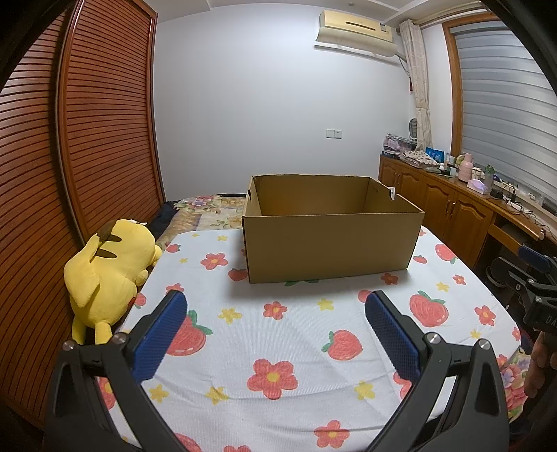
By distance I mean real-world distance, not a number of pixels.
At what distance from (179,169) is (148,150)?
3.584 feet

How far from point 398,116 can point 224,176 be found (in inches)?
82.70

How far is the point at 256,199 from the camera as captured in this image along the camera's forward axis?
1.544 feet

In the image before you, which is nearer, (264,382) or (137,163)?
(264,382)

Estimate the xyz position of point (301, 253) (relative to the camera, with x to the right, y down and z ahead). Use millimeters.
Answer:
(38, 35, 320)

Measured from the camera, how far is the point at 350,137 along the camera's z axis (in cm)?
203.5

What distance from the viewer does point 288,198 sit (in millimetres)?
515

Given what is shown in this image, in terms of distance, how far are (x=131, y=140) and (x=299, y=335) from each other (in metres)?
1.081

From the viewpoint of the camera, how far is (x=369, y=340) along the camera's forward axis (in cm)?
23.6

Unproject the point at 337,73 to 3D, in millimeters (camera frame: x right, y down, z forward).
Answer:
(615, -1606, 1680)

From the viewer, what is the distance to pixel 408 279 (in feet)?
1.099

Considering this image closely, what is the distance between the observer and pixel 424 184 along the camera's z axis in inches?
57.60

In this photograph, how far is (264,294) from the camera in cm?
32.4

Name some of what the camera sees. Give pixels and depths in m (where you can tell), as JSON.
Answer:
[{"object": "yellow plush toy", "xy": [111, 275], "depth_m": 0.471}, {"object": "slatted wooden wardrobe", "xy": [87, 139]}, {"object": "open brown cardboard box", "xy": [331, 240], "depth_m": 0.310}]

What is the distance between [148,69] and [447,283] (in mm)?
1541

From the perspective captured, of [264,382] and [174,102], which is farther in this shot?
[174,102]

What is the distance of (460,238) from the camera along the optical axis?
3.630 feet

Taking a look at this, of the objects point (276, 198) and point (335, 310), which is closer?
point (335, 310)
